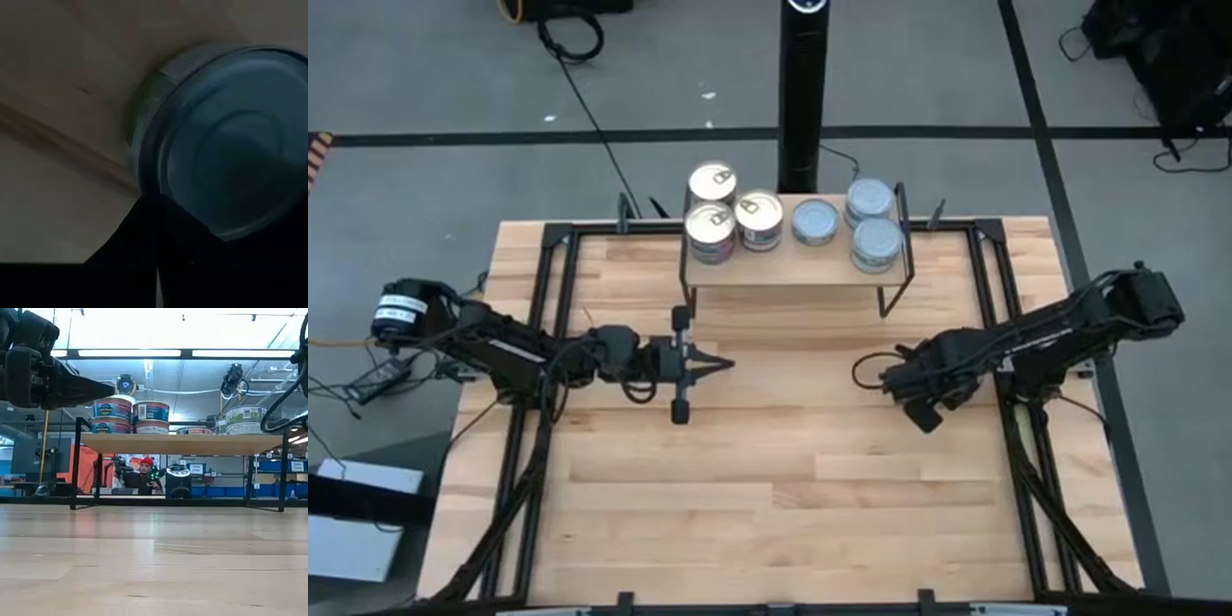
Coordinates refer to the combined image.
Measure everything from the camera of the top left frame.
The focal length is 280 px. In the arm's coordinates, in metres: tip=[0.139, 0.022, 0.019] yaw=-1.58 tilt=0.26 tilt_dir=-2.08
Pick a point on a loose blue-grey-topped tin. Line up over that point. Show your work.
Loose blue-grey-topped tin: pixel (241, 142)
Going straight down, the gripper lands at: (137, 167)
Gap right in the image: about 0.035 m
Gap up in the image: about 0.021 m
Image right, in the arm's axes = (cos(yaw), sin(yaw)) = (cos(-1.58), sin(-1.58)) = (-0.009, -1.000)
Image up, in the arm's axes = (-sin(yaw), cos(yaw)) = (1.000, -0.009)
Move = gap right * image right + gap up * image up = 0.035 * (-0.009, -1.000) + 0.021 * (1.000, -0.009) = (0.021, -0.035) m
Target = tip + move = (0.139, 0.022) + (0.021, -0.035) = (0.160, -0.013) m
Length of the move = sqrt(0.021^2 + (-0.035)^2) = 0.041 m
Lined up before the move (within 0.02 m)? 0.041 >= 0.02, so no
